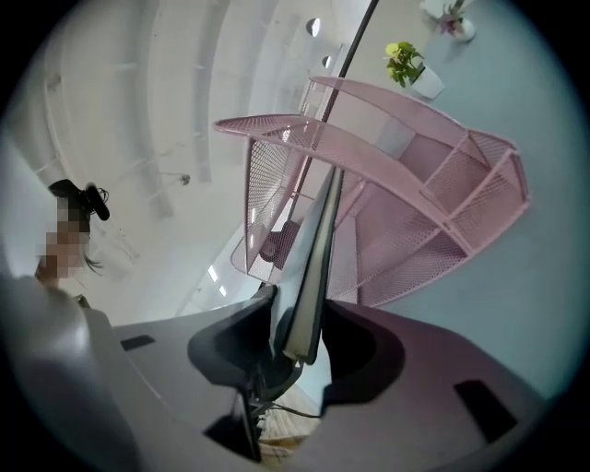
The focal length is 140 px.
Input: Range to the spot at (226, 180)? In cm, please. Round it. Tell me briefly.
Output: From the viewpoint of this photo, the spot at (226, 180) is 358 centimetres away.
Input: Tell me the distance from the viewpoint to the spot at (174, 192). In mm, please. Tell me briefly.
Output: Seen from the camera, the spot at (174, 192) lies at a depth of 2275 millimetres.
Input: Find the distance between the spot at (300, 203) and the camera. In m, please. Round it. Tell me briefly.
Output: The depth of the spot at (300, 203) is 0.80 metres.
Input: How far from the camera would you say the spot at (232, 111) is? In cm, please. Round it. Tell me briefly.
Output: The spot at (232, 111) is at a depth of 261 centimetres.
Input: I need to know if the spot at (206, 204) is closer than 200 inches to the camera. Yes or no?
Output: yes
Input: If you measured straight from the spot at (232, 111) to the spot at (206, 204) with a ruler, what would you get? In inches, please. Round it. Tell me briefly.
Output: The spot at (206, 204) lies at a distance from the spot at (232, 111) of about 95 inches.
